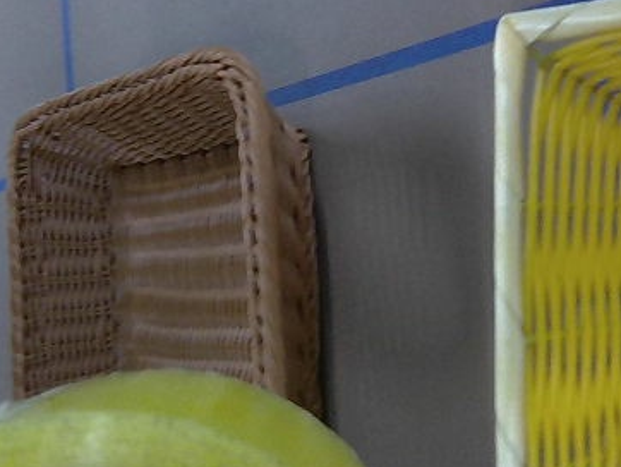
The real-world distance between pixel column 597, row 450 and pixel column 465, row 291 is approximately twelve centimetres.
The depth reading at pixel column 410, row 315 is forty-one centimetres.
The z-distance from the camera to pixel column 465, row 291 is thirty-nine centimetres.
